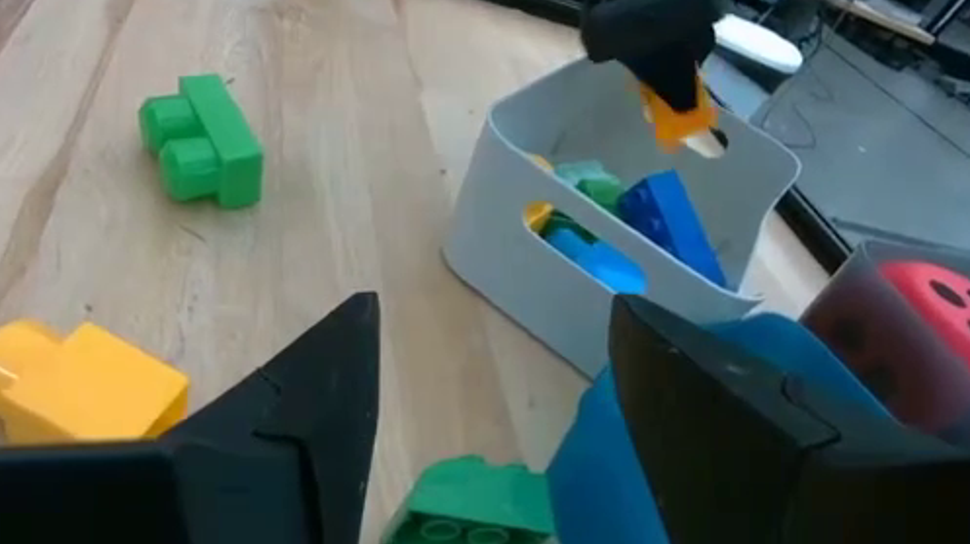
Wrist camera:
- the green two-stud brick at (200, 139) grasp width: 4.1 cm.
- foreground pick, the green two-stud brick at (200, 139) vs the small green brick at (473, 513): The small green brick.
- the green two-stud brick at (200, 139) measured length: 5.8 cm.
